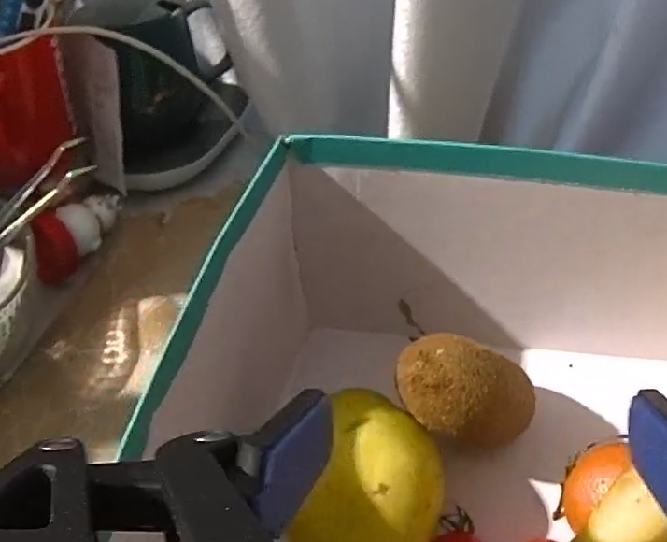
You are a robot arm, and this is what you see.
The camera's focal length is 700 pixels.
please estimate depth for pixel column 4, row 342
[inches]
around 12.4 inches

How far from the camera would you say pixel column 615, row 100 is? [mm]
around 413 millimetres

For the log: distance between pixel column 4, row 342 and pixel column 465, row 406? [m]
around 0.223 metres

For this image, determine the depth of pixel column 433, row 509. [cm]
around 22.5 centimetres

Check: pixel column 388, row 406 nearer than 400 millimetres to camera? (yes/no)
yes

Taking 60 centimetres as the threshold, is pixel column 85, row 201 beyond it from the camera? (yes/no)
no

